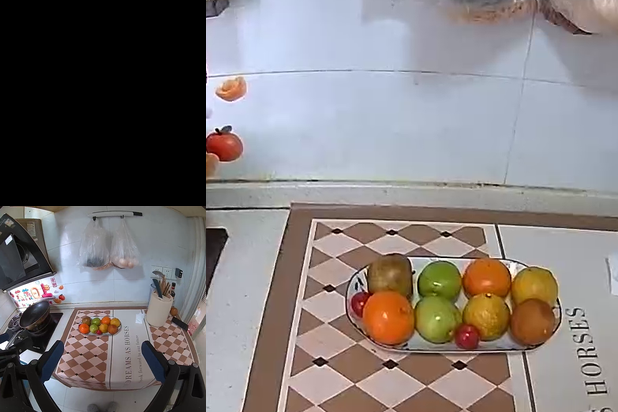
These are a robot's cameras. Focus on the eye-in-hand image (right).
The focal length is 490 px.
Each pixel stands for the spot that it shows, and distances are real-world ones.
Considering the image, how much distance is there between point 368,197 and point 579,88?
0.37 meters

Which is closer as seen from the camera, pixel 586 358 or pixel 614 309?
pixel 586 358

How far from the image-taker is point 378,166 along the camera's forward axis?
29.69 inches

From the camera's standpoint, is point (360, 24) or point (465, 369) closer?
point (465, 369)

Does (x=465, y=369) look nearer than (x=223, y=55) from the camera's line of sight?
Yes

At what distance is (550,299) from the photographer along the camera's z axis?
0.58 meters

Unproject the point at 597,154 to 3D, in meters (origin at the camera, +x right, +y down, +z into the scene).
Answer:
(0.301, -0.091, 0.750)

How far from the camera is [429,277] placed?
1.945 feet

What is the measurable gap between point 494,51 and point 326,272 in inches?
15.22

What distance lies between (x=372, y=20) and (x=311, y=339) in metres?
0.42

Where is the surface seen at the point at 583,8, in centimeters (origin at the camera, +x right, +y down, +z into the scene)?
(20.4, -24.0, 51.9)

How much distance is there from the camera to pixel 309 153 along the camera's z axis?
0.73 metres

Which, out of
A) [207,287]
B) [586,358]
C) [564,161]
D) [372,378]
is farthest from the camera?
[564,161]

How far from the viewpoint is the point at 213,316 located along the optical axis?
0.58m

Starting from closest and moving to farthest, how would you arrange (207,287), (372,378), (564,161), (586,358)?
(372,378) → (586,358) → (207,287) → (564,161)

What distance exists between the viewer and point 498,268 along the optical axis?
61.1cm

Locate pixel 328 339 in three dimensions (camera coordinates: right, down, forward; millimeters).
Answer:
(-102, 163, 571)

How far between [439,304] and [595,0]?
15.93 inches

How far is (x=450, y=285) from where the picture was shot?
59.1 centimetres

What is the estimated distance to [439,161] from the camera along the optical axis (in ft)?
2.47

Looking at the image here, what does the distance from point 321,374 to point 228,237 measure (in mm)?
295

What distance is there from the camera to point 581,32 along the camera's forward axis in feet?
1.93

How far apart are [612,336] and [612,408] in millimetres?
117
